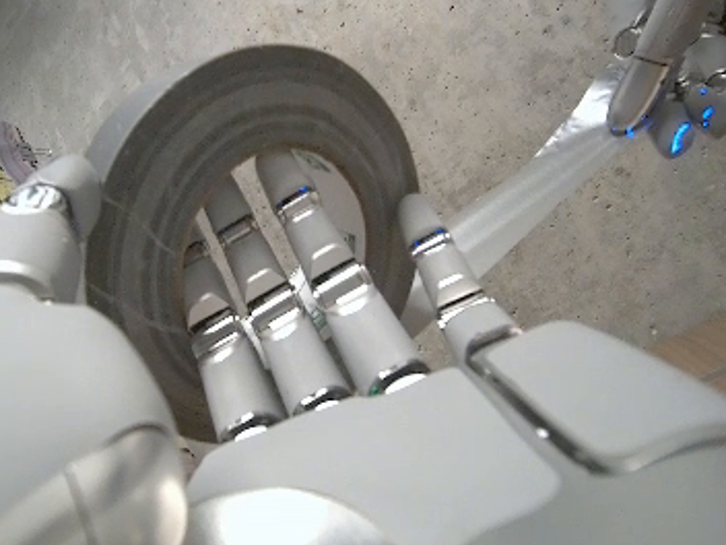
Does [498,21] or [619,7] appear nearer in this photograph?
[619,7]

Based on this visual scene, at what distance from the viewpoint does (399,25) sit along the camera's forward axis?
0.77 metres

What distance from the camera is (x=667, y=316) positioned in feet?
2.16

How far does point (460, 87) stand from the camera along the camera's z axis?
738mm

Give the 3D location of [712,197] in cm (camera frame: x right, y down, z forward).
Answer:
(40.3, -8.1, 65.0)

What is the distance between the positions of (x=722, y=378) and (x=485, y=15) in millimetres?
527

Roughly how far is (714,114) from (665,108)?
0.80 inches

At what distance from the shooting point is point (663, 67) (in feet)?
0.80

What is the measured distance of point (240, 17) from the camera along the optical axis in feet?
2.84

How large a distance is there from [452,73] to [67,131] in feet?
2.99

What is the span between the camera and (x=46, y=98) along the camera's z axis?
1054 mm

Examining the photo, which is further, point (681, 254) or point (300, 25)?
point (300, 25)

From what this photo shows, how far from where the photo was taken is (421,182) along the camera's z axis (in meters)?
0.76

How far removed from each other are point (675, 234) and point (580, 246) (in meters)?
0.10

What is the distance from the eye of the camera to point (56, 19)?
104.5cm

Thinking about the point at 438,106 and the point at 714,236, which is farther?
the point at 438,106

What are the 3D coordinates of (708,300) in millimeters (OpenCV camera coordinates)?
(399, 32, 648)

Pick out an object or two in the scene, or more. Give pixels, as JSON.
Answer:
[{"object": "roll", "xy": [232, 157]}]
